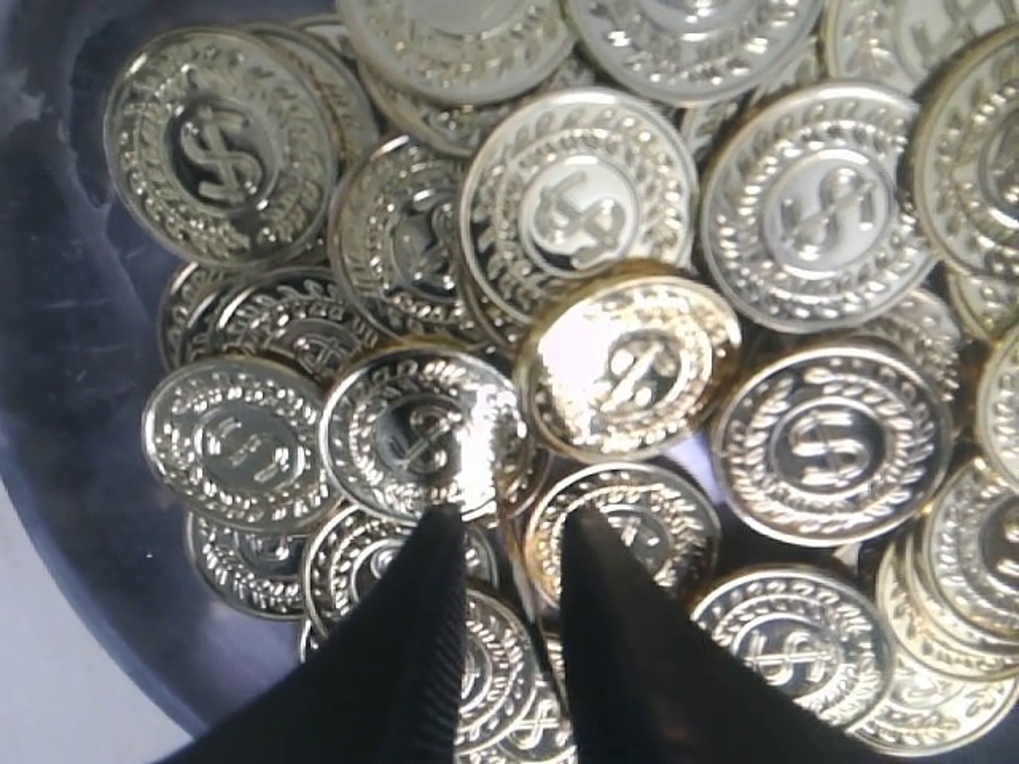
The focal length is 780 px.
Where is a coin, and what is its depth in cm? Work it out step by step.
Pixel: (220, 158)
Opposite edges: (109, 162), (328, 131)
Apparent size = √((328 - 109)² + (162 - 131)²) = 221 px
Physical size ≈ 3.3 cm
Depth = focal length · physical size / apparent size = 780 · 3.3 / 221 = 11.6 cm
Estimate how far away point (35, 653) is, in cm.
15.5
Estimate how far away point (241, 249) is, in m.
0.118
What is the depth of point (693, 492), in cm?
13.0
